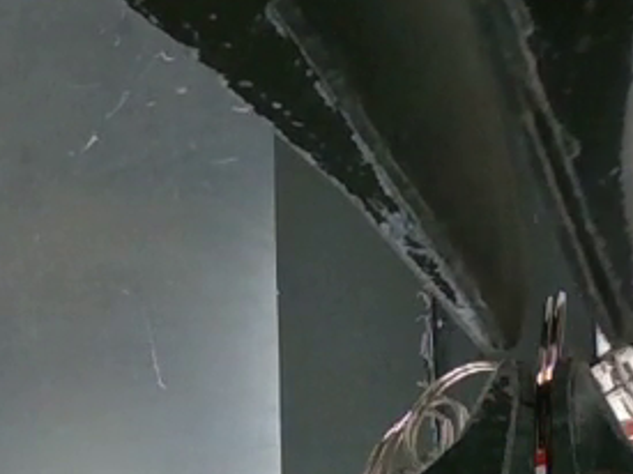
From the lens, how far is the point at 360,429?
0.37 m

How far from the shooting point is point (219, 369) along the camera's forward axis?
0.41m

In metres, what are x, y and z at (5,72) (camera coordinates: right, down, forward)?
(-0.134, -0.073, 0.491)

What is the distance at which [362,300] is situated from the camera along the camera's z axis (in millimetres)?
376

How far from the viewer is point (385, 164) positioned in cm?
11.3

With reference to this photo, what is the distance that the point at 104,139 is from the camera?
45.4 cm

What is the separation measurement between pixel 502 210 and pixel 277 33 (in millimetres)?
36

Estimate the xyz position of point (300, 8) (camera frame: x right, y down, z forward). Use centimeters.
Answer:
(-0.1, -2.1, 9.7)

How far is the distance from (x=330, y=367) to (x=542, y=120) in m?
0.29

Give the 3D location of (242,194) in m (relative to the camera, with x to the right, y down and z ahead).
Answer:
(-0.027, -0.017, 0.410)

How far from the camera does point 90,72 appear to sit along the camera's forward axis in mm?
461

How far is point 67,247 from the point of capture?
1.519 feet

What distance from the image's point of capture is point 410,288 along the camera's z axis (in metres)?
0.36

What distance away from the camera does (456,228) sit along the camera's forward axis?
119 millimetres
